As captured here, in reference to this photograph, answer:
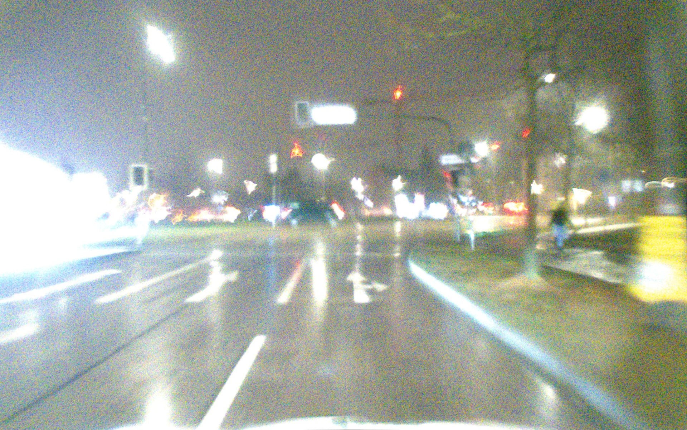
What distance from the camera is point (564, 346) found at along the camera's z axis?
6.08 m

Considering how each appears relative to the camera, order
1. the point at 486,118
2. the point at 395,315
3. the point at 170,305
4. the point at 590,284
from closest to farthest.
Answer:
the point at 395,315 → the point at 170,305 → the point at 590,284 → the point at 486,118

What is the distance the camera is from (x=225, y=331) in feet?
24.6

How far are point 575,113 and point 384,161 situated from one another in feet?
43.9

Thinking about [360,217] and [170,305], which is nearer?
[170,305]

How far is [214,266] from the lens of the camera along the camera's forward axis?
15.9 metres

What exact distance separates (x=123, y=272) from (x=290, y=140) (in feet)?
42.1

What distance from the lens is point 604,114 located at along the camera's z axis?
3430cm

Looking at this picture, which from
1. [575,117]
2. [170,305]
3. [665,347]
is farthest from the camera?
[575,117]

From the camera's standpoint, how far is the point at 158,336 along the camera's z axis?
7051 millimetres

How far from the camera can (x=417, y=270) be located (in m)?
14.8

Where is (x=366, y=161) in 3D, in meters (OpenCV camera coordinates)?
(0.77, -2.18, 26.25)

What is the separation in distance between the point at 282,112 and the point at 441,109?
23.2ft

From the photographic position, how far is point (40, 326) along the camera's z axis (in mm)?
7824

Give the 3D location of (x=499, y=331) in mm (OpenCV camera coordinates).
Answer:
(1935, 1468, 7434)

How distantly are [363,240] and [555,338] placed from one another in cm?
2027

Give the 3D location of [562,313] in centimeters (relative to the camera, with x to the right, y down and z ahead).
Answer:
(284, 129, 770)

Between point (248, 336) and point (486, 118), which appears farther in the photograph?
point (486, 118)

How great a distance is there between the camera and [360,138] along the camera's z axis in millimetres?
26209

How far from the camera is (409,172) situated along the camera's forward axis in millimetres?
26476

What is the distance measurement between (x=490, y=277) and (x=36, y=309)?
8.15 metres

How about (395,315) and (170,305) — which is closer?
(395,315)

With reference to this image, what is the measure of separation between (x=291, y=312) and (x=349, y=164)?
58.1 feet
